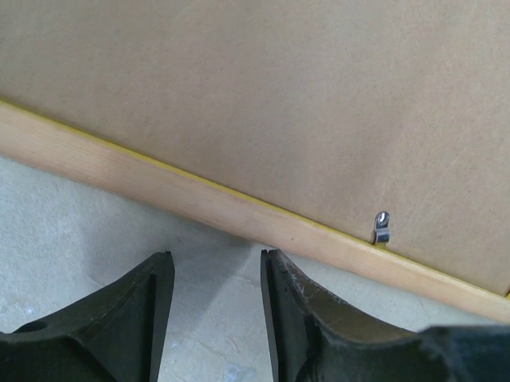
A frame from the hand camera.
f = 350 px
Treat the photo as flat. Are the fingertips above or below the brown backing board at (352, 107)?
In the photo, the fingertips are below the brown backing board at (352, 107).
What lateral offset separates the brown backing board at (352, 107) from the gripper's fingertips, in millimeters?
56 millimeters right, more or less.
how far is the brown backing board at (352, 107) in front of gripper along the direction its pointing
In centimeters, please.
That'd be 4.5 centimeters.
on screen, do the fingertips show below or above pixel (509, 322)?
The fingertips appear above pixel (509, 322) in the 2D image.
